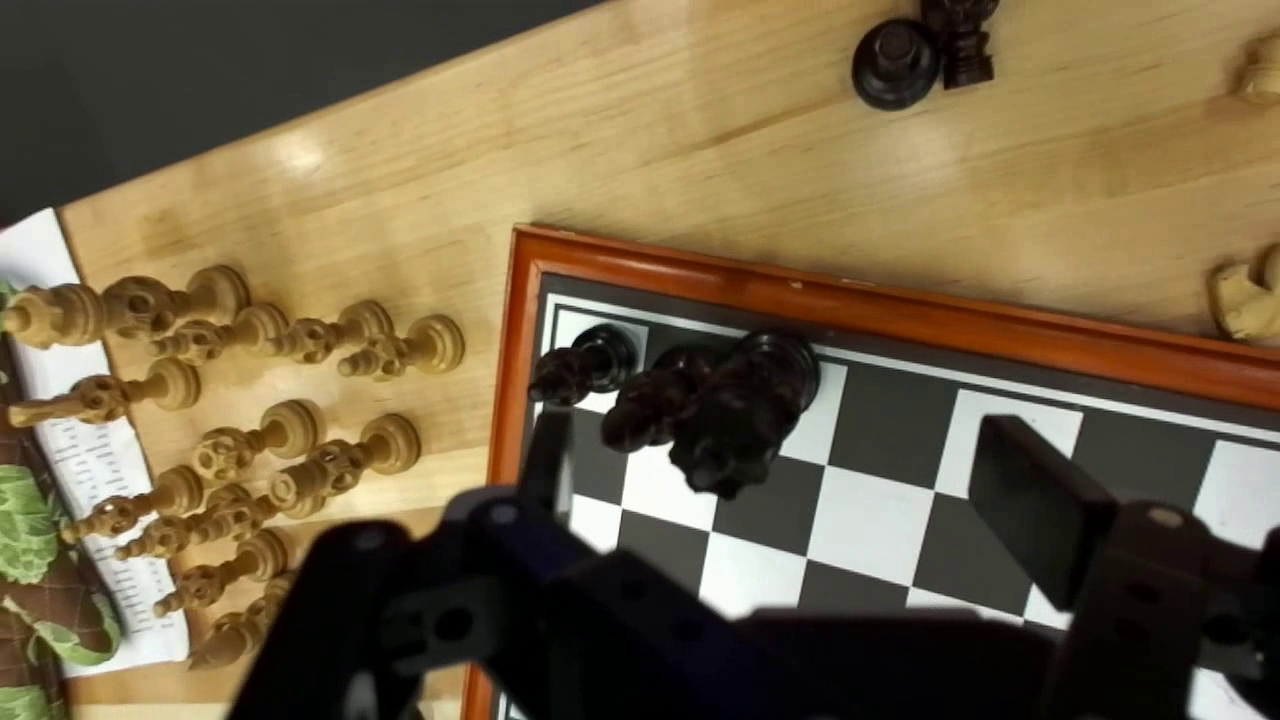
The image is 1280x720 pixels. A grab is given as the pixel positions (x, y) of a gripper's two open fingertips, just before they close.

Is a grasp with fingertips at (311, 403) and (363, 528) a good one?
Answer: Yes

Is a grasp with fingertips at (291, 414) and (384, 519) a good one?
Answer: Yes

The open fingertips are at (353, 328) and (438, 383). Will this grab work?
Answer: Yes

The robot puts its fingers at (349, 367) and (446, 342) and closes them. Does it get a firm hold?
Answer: Yes

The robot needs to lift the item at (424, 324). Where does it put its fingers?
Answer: [[348, 302], [443, 407]]

